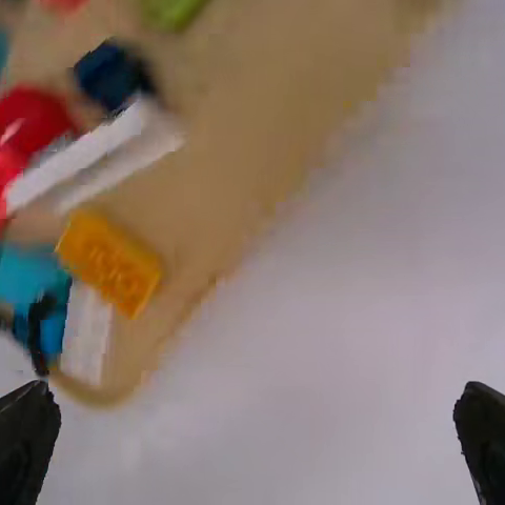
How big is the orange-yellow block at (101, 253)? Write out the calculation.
True size ≈ 6.9 cm
Edges: (66, 225), (153, 295)
Size in pixels = sqrt((153 - 66)^2 + (295 - 225)^2) = 112 px
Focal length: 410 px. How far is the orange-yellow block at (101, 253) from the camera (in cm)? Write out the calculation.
Distance from the camera = focal length * true size / size in pixels = 410 * 6.9 / 112 = 25.3 cm
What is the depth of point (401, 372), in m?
0.229
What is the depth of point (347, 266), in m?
0.227
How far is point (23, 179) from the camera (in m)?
0.228
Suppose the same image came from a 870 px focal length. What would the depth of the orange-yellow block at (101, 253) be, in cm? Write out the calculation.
Distance from the camera = focal length * true size / size in pixels = 870 * 6.9 / 112 = 53.6 cm
